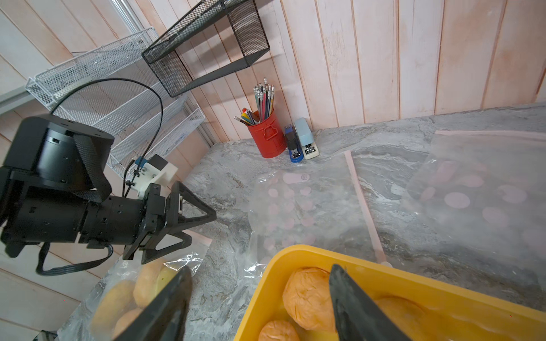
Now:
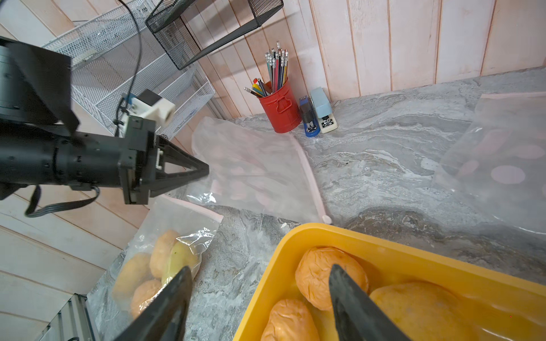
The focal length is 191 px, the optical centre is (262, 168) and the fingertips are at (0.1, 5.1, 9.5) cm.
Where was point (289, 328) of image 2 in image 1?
out of view
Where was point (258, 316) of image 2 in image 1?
[248, 339]
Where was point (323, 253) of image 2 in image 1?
[308, 273]
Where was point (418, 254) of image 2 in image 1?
[390, 272]
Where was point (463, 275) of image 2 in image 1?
[427, 289]
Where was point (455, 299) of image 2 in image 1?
[421, 311]
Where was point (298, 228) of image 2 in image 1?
[285, 250]
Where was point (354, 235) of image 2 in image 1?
[336, 256]
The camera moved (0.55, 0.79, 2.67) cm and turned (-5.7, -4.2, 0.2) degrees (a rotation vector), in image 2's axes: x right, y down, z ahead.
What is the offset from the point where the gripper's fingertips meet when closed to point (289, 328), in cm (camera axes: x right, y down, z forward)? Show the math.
In image 1: out of view, so can't triangulate
Estimated depth ≈ 20.6 cm
Right of the camera ≈ 3.0 cm
Down from the camera ≈ 16.1 cm
From the fingertips = (right, down, depth) - fingertips = (3.0, 16.1, 20.6) - (0.1, 5.1, 9.5) = (2.9, 11.0, 11.1) cm
Between the fingers? no
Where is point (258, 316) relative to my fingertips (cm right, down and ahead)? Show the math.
In image 1: (248, 339)
Lens distortion: small
Corrected for the turn = (248, 339) rotated by (5.7, 4.2, -0.2) degrees = (263, 307)
Shift in y = 307 - 316 = -9 px, too small to triangulate
Estimated depth ≈ 22.6 cm
Right of the camera ≈ -0.4 cm
Down from the camera ≈ 16.4 cm
From the fingertips = (right, down, depth) - fingertips = (-0.4, 16.4, 22.6) - (0.1, 5.1, 9.5) = (-0.5, 11.3, 13.1) cm
Between the fingers? no
